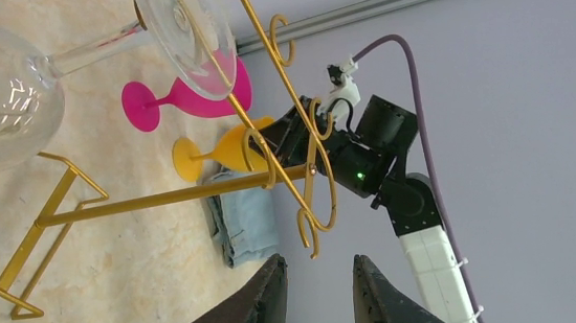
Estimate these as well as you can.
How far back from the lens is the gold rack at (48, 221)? approx. 387 millimetres
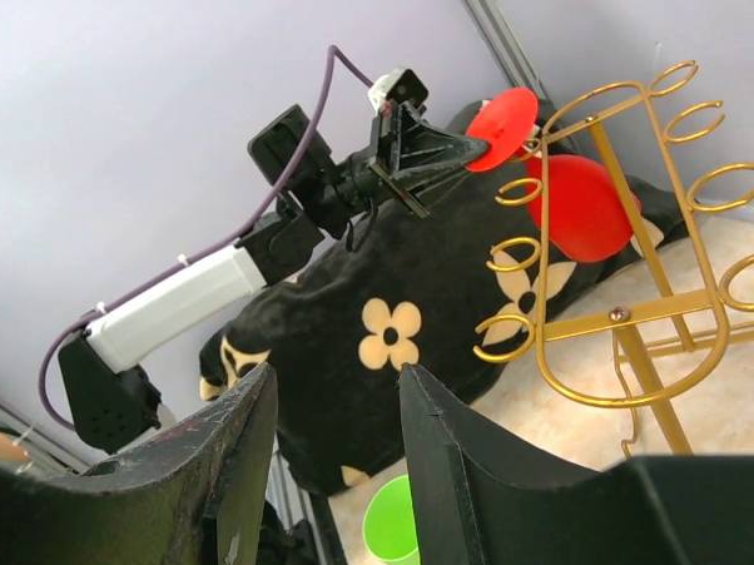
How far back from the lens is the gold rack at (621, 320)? approx. 228 millimetres
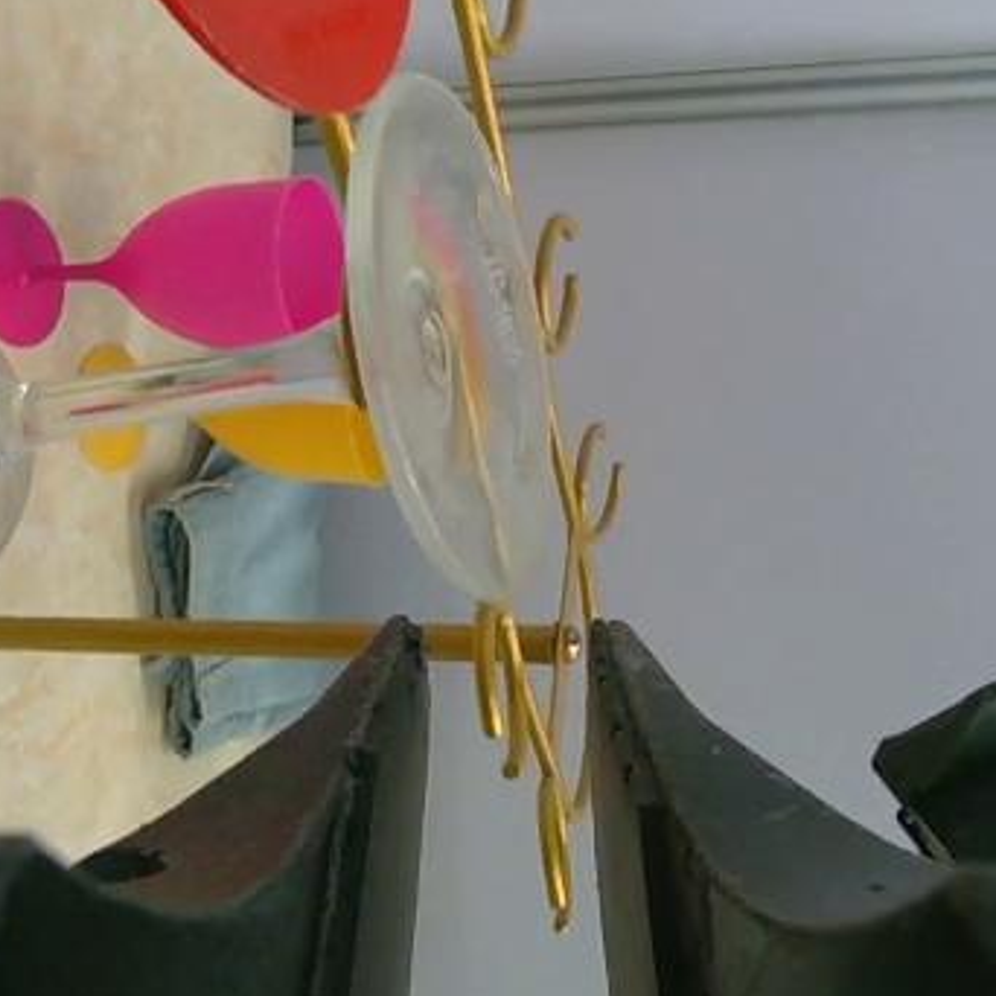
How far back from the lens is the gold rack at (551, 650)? approx. 294 millimetres
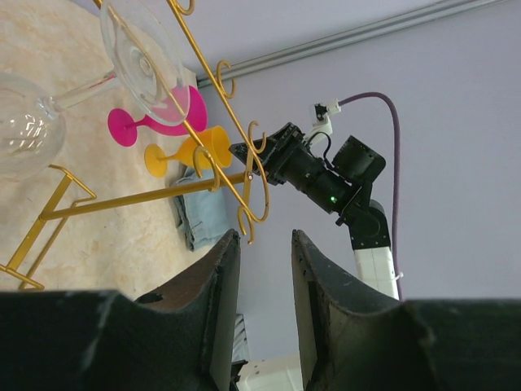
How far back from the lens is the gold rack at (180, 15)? approx. 236 millimetres
